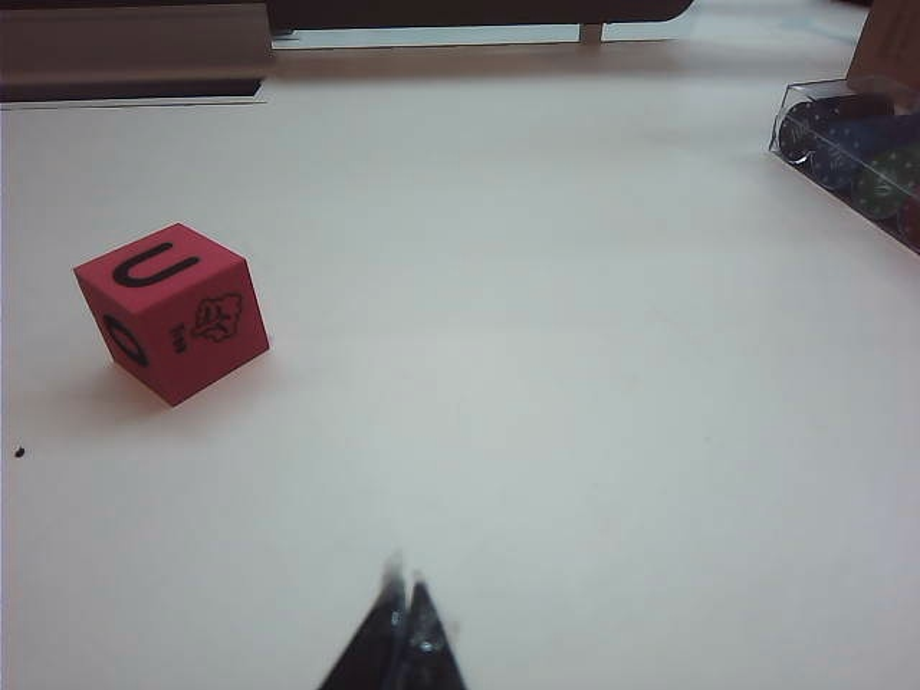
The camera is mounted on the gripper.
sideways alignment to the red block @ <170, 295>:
Left by 0.112 m
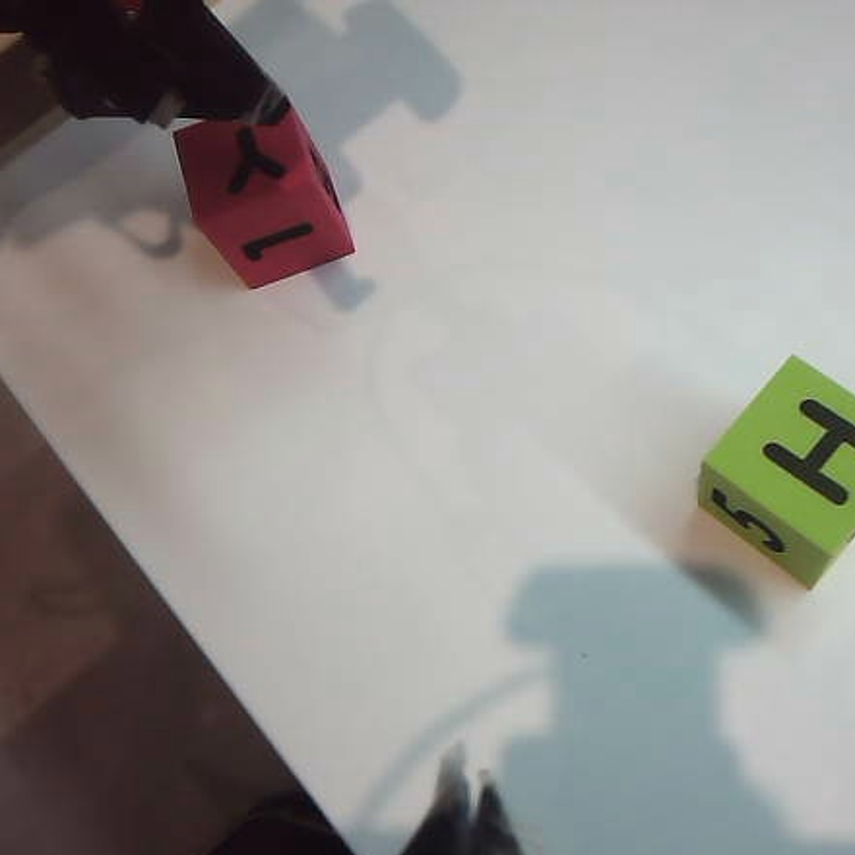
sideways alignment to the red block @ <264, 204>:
Left by 0.113 m
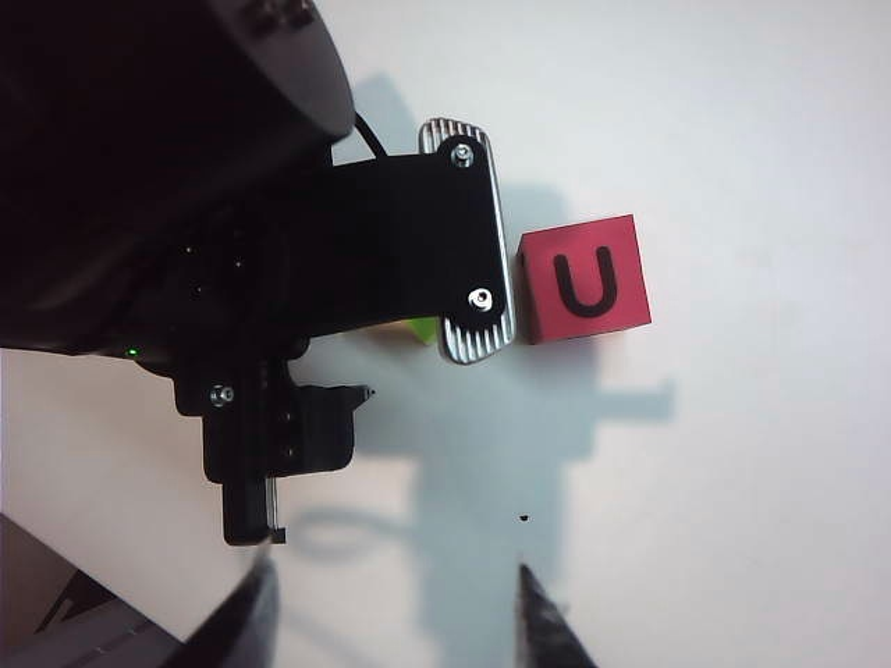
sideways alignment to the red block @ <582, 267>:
Right by 0.063 m
